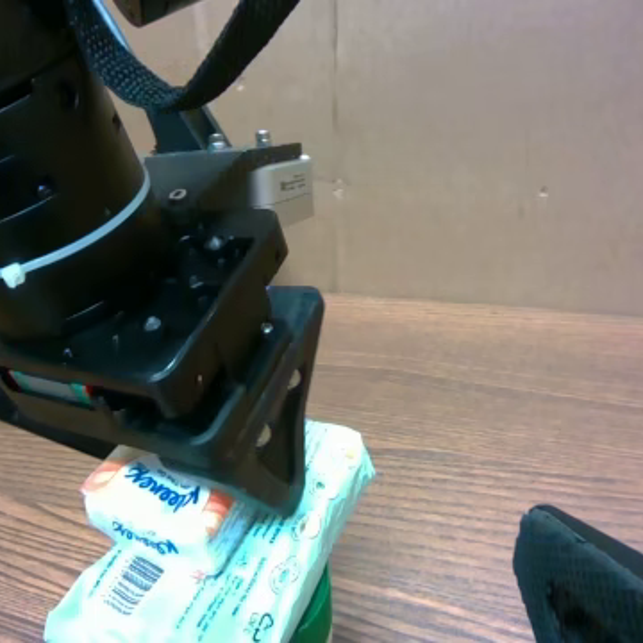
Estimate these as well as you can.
Query: With 4 cm more along my pointing direction, would I still be short of the barcode?
Result: yes
Query: L/R offset to the barcode from the tips?
Result: About 3.1 cm left.
Query: From the wrist camera's point of view, how high or low is the barcode relative to the gripper's aim?
Result: Moving 7.3 cm down aligns it.
